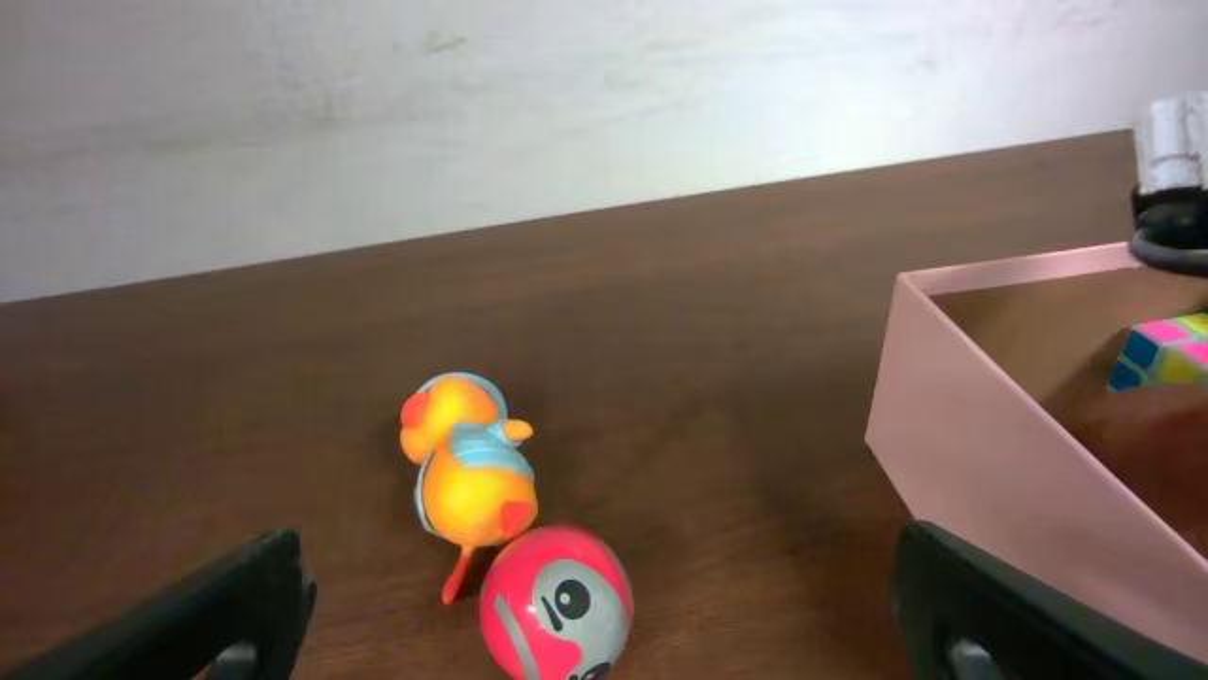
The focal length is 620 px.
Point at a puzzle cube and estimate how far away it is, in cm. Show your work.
Location: (1163, 356)
Edges: (1155, 321), (1160, 381)
Size in the image = √((1160 − 1155)² + (381 − 321)²) = 60 px
Real size ≈ 2.8 cm
Distance from the camera = focal length × real size / size in the image = 620 × 2.8 / 60 = 28.9 cm
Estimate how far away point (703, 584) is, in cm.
26.7
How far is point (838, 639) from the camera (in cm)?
24.1
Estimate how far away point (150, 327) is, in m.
0.515
